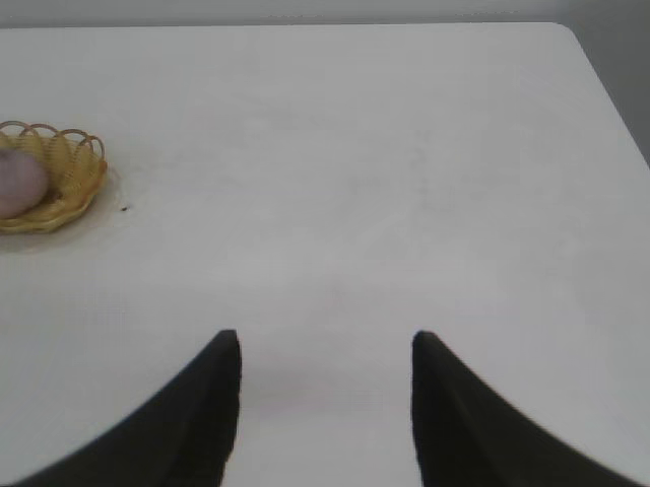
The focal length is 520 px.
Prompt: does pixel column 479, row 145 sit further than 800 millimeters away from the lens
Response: No

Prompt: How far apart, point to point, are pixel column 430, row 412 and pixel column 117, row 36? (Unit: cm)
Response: The real-world distance between pixel column 430, row 412 and pixel column 117, row 36 is approximately 65.6 centimeters.

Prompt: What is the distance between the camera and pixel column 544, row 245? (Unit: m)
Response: Looking through the camera, pixel column 544, row 245 is about 0.418 meters away.

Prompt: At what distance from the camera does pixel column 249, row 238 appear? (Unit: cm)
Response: Along the camera's viewing axis, pixel column 249, row 238 is 42.8 centimeters out.

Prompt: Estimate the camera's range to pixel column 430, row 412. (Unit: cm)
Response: Pixel column 430, row 412 appears at a camera distance of 10.4 centimeters.

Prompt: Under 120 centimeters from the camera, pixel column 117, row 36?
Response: Yes

